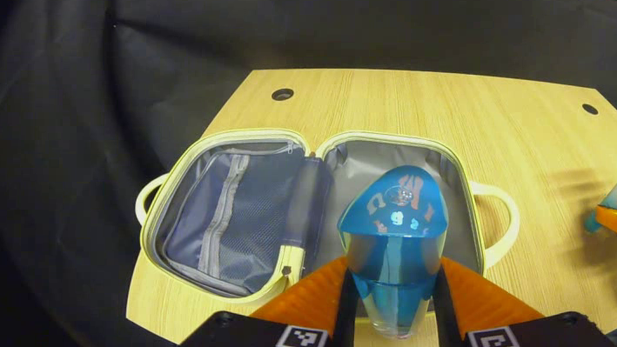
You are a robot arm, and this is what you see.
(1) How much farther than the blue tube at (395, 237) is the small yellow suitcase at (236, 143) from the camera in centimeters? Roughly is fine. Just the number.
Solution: 40
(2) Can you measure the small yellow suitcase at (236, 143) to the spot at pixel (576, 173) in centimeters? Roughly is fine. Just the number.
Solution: 67
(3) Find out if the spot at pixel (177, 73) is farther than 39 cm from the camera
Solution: yes
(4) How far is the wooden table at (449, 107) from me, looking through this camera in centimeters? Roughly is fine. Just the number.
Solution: 58
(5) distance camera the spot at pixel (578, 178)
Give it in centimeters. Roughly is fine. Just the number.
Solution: 36
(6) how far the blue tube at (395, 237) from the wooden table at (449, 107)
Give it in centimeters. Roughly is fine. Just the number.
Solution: 60
